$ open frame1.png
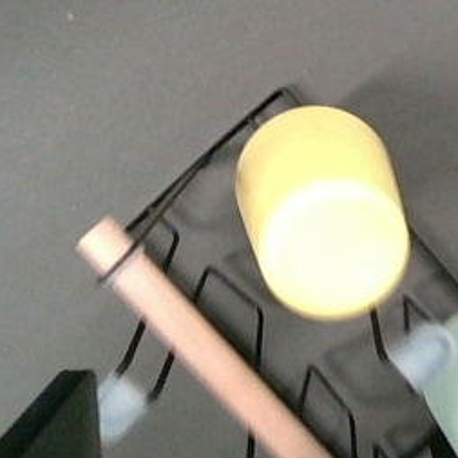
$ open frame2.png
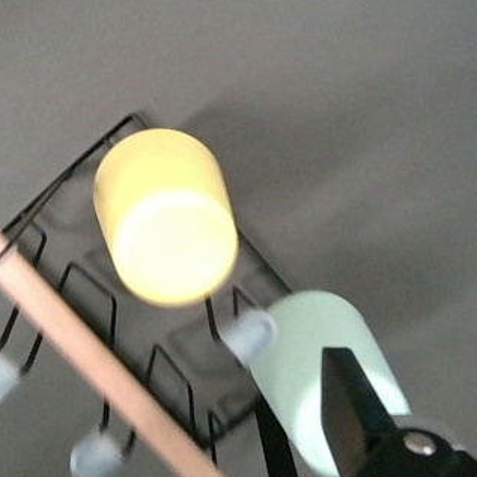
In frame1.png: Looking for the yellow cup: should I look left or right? right
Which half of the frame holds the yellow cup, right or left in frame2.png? left
